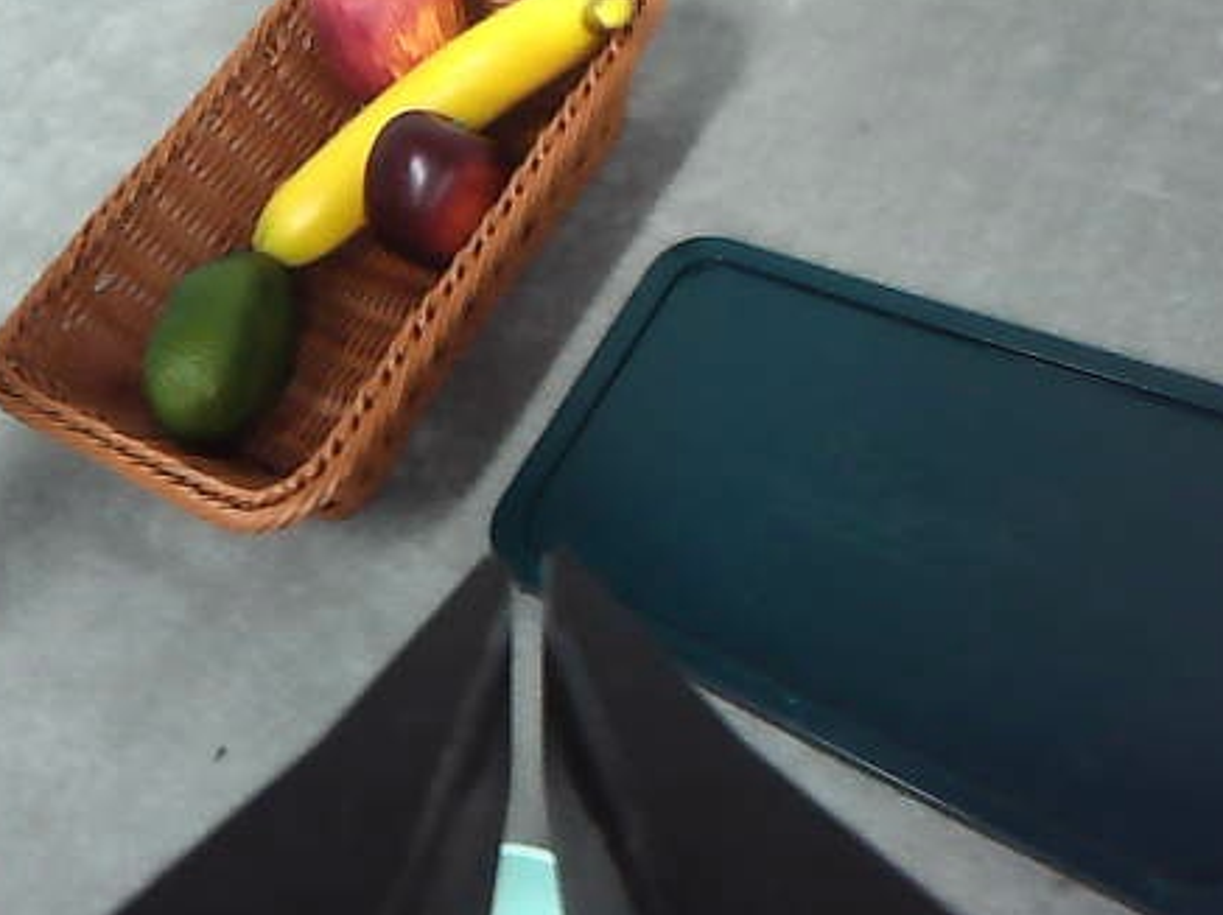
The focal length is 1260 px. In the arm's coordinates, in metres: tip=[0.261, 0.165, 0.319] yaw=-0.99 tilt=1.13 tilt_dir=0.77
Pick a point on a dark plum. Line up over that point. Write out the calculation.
Dark plum: pixel (435, 180)
Spot straight below the gripper: below the picture
Gap right in the picture ≈ -0.113 m
Gap up in the picture ≈ 0.300 m
Picture right, in the arm's axes = (cos(yaw), sin(yaw)) = (cos(-0.99), sin(-0.99)) = (0.549, -0.836)
Picture up, in the arm's axes = (-sin(yaw), cos(yaw)) = (0.836, 0.549)
Move = gap right × picture right + gap up × picture up = -0.113 × (0.549, -0.836) + 0.300 × (0.836, 0.549) = (0.189, 0.259) m
Target = tip + move = (0.261, 0.165) + (0.189, 0.259) = (0.450, 0.424) m
Distance to move = √(0.189² + 0.259²) = 0.321 m
Lined up before moving (within 0.02 m)? 0.321 ≥ 0.02, so no
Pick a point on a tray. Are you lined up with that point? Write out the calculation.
Tray: pixel (947, 580)
Spot straight below the gripper: below the picture
Gap right in the picture ≈ 0.039 m
Gap up in the picture ≈ 0.142 m
Picture right, in the arm's axes = (cos(yaw), sin(yaw)) = (cos(-0.99), sin(-0.99)) = (0.549, -0.836)
Picture up, in the arm's axes = (-sin(yaw), cos(yaw)) = (0.836, 0.549)
Move = gap right × picture right + gap up × picture up = 0.039 × (0.549, -0.836) + 0.142 × (0.836, 0.549) = (0.140, 0.045) m
Target = tip + move = (0.261, 0.165) + (0.140, 0.045) = (0.401, 0.210) m
Distance to move = √(0.140² + 0.045²) = 0.147 m
Lined up (within 0.02 m)? 0.147 ≥ 0.02, so no
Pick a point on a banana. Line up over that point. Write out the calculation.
Banana: pixel (443, 99)
Spot straight below the gripper: below the picture
Gap right in the picture ≈ -0.114 m
Gap up in the picture ≈ 0.355 m
Picture right, in the arm's axes = (cos(yaw), sin(yaw)) = (cos(-0.99), sin(-0.99)) = (0.549, -0.836)
Picture up, in the arm's axes = (-sin(yaw), cos(yaw)) = (0.836, 0.549)
Move = gap right × picture right + gap up × picture up = -0.114 × (0.549, -0.836) + 0.355 × (0.836, 0.549) = (0.234, 0.290) m
Target = tip + move = (0.261, 0.165) + (0.234, 0.290) = (0.495, 0.455) m
Distance to move = √(0.234² + 0.290²) = 0.373 m
Lined up before moving (within 0.02 m)? 0.373 ≥ 0.02, so no
